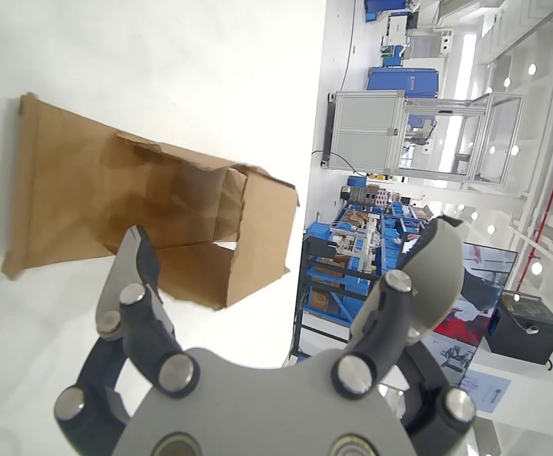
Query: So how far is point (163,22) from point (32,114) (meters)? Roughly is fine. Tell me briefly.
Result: Best guess: 0.1 m.
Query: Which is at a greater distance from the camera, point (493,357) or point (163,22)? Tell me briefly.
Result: Looks like point (493,357).
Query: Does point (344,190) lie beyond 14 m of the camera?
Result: nope
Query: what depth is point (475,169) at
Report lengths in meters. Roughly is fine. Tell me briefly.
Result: Roughly 2.9 m from the viewpoint.
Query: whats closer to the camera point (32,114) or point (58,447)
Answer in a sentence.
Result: Point (32,114) is the nearer one.
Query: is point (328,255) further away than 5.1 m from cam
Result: nope
